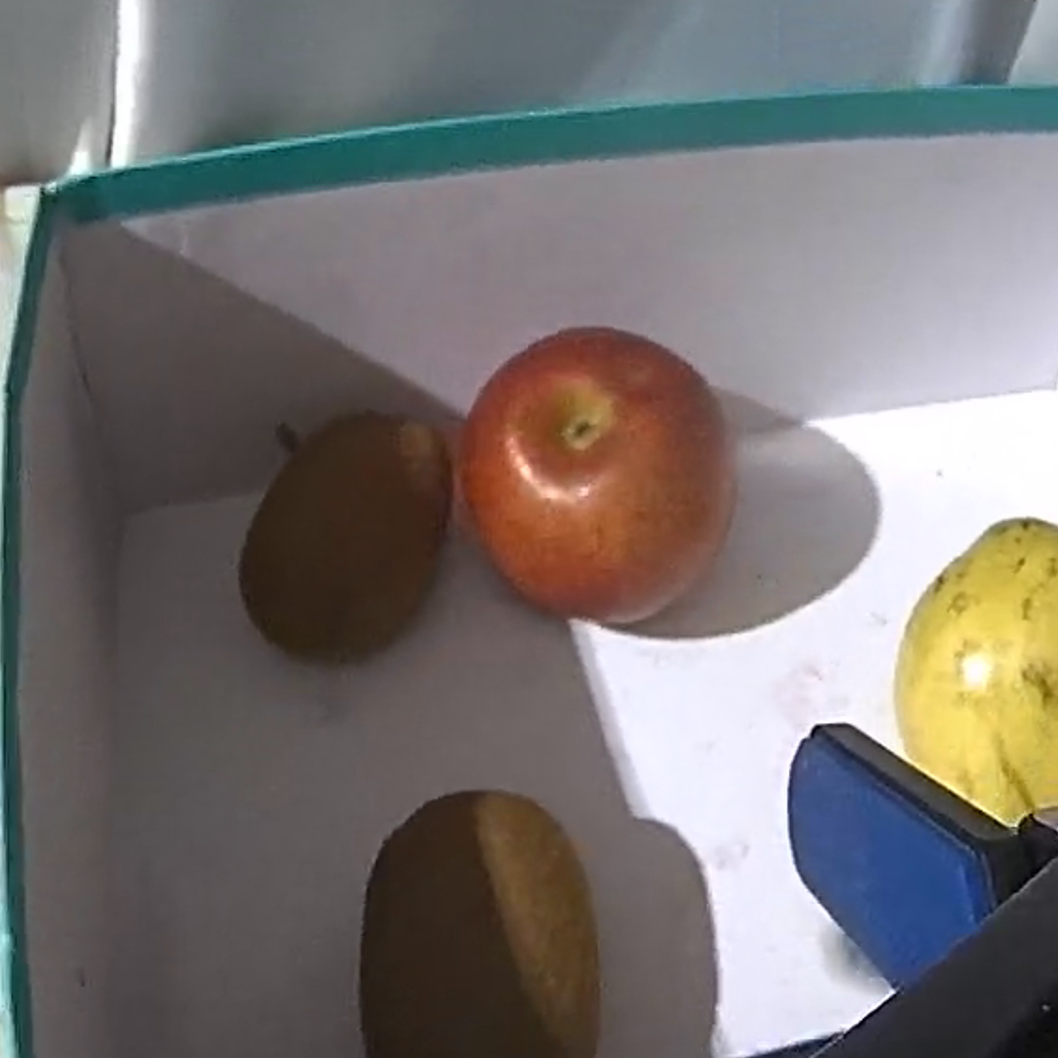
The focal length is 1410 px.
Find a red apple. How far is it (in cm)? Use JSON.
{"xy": [591, 453], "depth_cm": 30.8}
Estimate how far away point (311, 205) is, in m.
0.31
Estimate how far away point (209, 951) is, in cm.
27.9
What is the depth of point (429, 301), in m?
0.34
